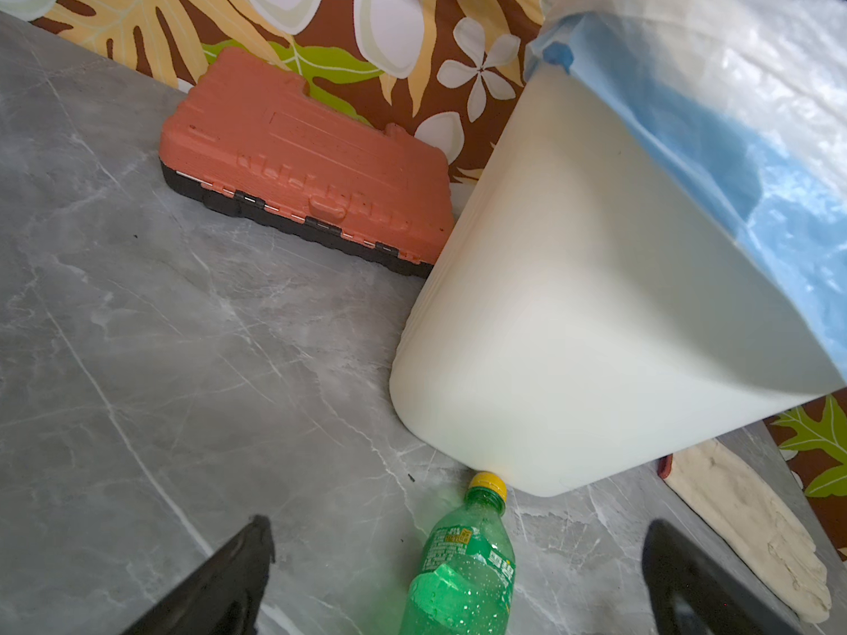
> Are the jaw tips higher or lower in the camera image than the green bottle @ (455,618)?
higher
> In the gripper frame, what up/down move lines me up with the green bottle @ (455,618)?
down: 0.13 metres
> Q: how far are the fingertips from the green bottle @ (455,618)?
0.15 metres
